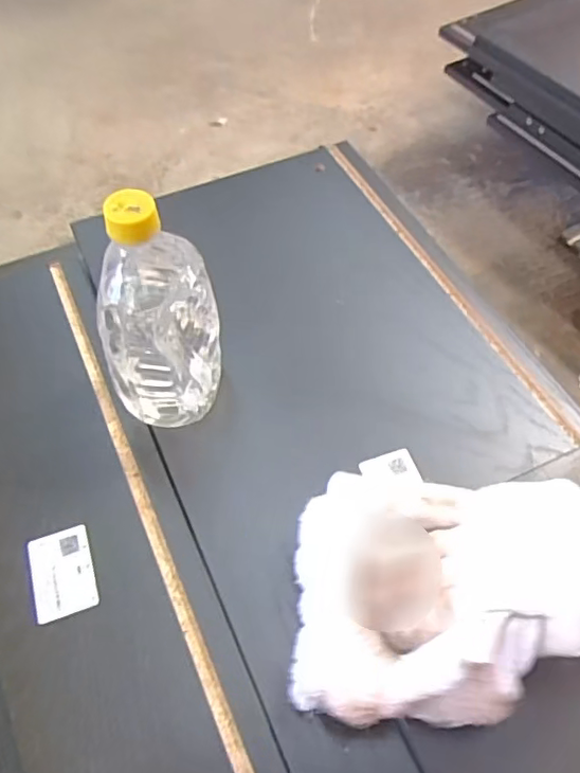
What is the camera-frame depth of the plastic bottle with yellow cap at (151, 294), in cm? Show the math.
Edge pixels: (150, 193), (148, 425)
Physical size parallel to the image plane ≈ 16.2 cm
Size in the image = √((150 − 148)² + (425 − 193)²) = 232 px
Focal length ≈ 610 px
Depth = focal length × physical size / size in the image = 610 × 16.2 / 232 = 42.6 cm
